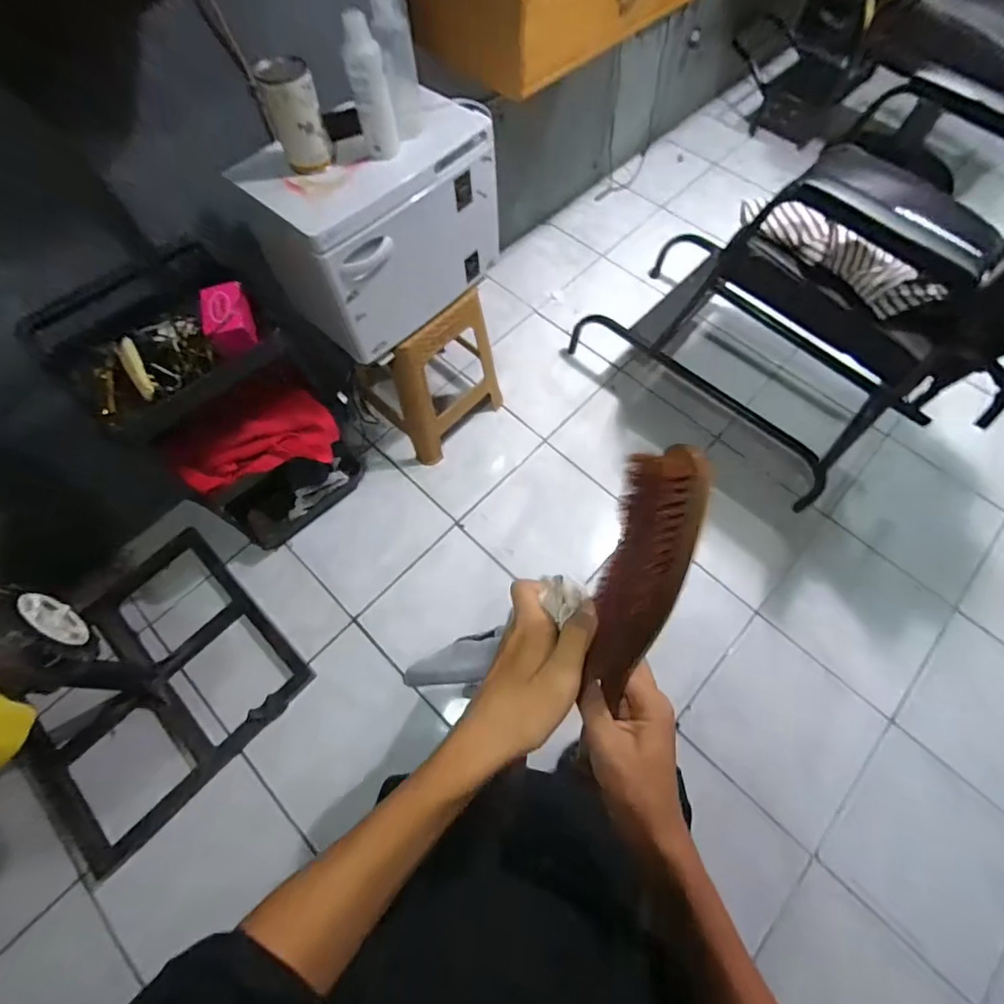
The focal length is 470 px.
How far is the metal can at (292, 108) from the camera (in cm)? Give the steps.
Endpoints: (276, 56), (308, 174)
Real span ≈ 21.2 cm
Span in the image = √((308 − 276)² + (174 − 56)²) = 122 px
Depth = focal length × real span / span in the image = 470 × 21.2 / 122 = 81.7 cm
